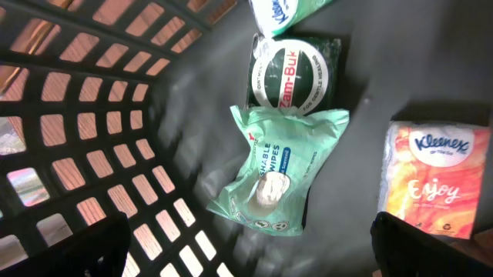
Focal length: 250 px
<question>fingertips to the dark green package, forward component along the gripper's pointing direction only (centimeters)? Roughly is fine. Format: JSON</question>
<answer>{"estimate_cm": 11}</answer>
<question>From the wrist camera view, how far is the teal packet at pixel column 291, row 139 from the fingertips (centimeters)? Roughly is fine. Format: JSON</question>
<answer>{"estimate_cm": 8}</answer>
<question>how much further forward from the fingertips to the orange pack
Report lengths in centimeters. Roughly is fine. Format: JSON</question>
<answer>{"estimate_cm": 7}</answer>
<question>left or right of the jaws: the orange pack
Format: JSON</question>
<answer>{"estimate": "right"}</answer>
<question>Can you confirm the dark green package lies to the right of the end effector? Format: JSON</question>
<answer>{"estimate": true}</answer>
